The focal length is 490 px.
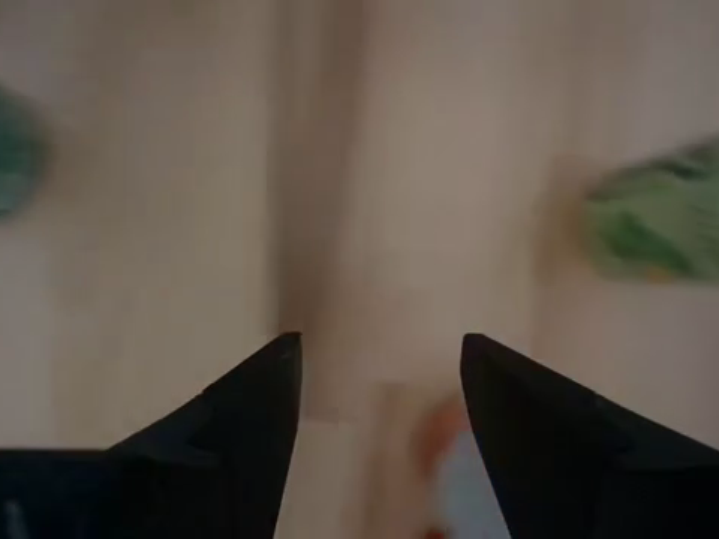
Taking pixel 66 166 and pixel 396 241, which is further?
pixel 396 241

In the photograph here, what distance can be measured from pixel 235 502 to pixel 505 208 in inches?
9.49

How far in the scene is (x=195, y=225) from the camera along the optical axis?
0.696 feet

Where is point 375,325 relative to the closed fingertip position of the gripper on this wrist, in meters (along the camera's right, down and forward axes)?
(0.002, 0.011, 0.156)

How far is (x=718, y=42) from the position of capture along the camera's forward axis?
0.282 metres

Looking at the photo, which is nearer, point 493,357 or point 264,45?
point 493,357

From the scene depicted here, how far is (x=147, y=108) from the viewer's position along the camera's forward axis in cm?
21.2

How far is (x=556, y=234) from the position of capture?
0.899ft

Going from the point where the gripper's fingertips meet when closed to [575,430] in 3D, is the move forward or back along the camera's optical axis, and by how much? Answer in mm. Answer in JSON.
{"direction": "back", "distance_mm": 44}

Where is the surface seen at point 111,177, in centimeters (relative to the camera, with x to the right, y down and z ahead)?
(-11.0, -4.1, 21.0)

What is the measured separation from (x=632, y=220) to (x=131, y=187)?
0.738 feet

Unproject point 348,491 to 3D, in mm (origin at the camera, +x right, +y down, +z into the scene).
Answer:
(-6, 121, 263)

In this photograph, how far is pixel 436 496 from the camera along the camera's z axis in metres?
0.266

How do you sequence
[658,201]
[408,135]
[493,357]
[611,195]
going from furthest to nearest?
[408,135] > [611,195] > [658,201] > [493,357]

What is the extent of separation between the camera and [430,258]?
269 millimetres

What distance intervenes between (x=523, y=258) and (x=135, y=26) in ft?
0.738

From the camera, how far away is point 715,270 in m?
0.188

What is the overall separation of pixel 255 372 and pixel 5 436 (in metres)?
0.191

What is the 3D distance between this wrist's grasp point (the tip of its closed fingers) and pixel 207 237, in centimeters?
13.1

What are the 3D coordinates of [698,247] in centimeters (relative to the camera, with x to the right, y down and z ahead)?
(12.8, -0.8, 18.7)

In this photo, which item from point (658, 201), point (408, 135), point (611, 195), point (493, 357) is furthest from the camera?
point (408, 135)

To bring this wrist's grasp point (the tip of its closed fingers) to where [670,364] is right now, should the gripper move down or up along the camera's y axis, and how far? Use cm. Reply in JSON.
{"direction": "down", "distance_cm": 3.4}

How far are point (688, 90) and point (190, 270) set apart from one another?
0.947 feet

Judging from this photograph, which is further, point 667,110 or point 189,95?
point 667,110

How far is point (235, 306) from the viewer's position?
0.699ft

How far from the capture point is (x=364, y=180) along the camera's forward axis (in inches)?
10.47

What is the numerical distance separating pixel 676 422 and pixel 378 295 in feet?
0.603
